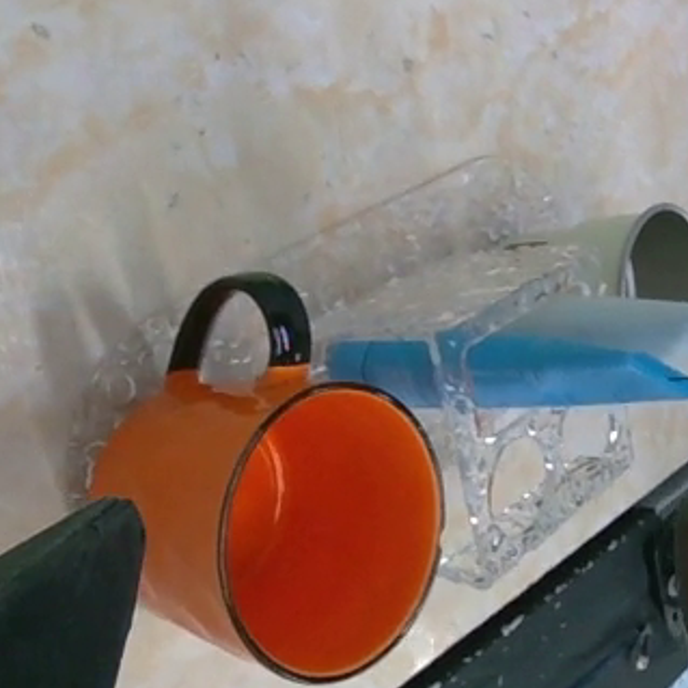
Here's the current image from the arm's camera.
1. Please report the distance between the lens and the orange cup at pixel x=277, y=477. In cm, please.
33.1
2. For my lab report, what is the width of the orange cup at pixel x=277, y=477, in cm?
10.6
